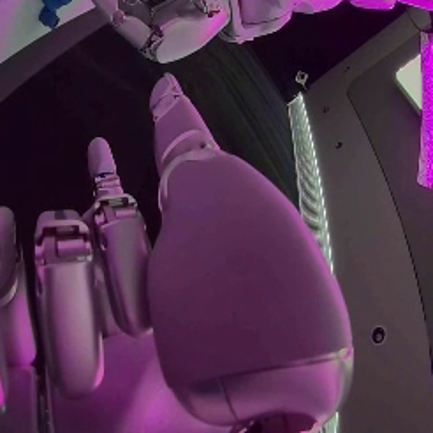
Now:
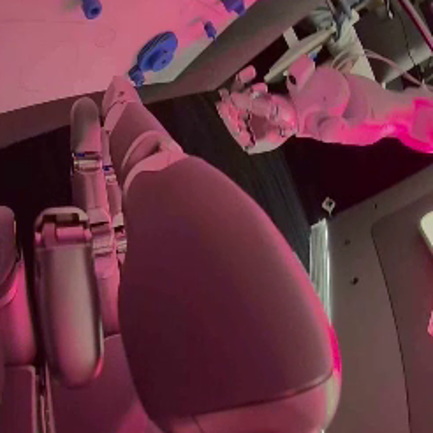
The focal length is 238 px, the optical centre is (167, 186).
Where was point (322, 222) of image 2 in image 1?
[299, 97]
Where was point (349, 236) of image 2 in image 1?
[327, 104]
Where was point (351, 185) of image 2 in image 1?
[320, 53]
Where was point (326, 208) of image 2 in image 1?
[299, 82]
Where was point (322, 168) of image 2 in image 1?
[288, 42]
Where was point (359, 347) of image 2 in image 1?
[356, 209]
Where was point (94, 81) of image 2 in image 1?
[3, 48]
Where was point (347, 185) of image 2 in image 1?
[317, 51]
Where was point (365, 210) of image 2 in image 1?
[338, 74]
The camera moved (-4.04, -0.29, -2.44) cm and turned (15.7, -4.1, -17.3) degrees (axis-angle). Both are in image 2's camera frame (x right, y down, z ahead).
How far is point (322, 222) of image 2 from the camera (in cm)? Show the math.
Same point in image 1: (299, 97)
Lens distortion: too large to triangulate
Depth ≈ 255.5 cm
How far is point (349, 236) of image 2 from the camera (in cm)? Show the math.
Same point in image 1: (327, 104)
Lens distortion: too large to triangulate
Depth ≈ 210.5 cm
